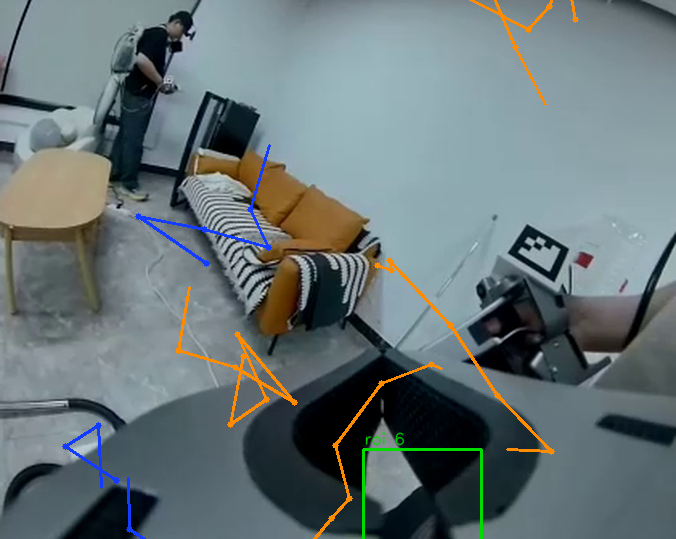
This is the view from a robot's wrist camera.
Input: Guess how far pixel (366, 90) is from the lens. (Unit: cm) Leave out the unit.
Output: 149
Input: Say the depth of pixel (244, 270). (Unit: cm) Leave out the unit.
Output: 117
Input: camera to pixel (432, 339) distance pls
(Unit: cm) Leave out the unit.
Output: 133
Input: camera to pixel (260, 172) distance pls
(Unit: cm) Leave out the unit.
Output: 187
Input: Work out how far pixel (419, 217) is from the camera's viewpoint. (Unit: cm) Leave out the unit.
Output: 132
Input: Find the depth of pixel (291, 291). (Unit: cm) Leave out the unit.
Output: 103
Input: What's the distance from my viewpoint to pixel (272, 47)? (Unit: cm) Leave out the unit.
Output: 206
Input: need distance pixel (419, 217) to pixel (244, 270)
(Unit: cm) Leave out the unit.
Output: 98
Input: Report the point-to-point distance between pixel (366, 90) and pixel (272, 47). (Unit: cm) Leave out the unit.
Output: 161
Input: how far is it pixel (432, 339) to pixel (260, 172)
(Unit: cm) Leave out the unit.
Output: 176
